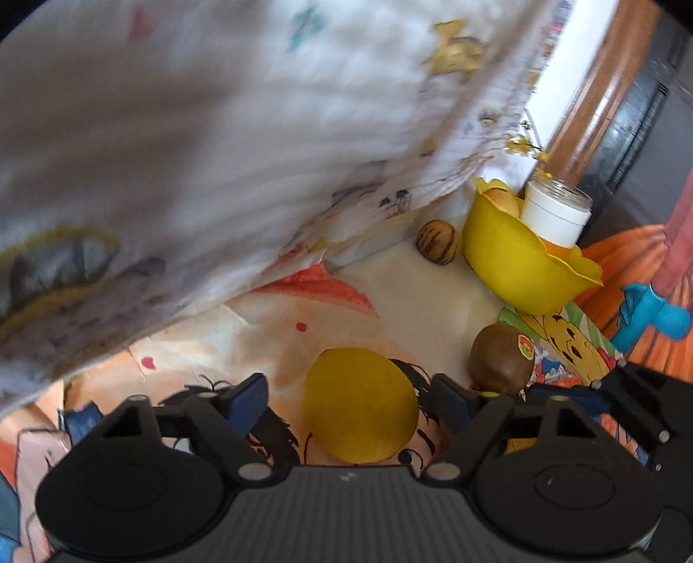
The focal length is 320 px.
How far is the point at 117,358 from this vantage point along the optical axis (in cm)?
13.0

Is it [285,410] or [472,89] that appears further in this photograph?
[472,89]

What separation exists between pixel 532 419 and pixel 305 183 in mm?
93

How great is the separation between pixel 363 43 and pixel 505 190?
1.156 ft

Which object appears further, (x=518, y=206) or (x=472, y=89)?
(x=518, y=206)

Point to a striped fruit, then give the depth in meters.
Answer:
(438, 241), 0.342 meters

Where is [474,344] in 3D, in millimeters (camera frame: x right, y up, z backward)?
(101, -35, -241)

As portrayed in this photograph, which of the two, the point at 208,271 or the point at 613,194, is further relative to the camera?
the point at 613,194

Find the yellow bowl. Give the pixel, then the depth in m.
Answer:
(516, 264), 0.312 m

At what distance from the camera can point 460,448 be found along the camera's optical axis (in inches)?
2.66

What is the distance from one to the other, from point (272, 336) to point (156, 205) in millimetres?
141

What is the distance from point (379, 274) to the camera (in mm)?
292

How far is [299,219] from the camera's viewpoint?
99mm

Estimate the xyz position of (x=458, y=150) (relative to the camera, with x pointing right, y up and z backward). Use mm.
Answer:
(89, 122, -230)

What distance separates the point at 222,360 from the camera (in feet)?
0.530

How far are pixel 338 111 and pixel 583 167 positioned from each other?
515mm

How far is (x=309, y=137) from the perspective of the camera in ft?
0.217

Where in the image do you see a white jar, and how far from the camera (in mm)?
[557, 215], 287 mm

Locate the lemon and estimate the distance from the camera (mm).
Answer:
(361,405), 130 mm

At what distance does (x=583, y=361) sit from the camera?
1.166ft

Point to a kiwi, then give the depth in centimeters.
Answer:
[503, 362], 21.6 centimeters

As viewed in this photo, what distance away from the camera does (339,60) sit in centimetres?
5.1

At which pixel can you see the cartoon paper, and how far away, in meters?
[269, 329], 0.183 meters
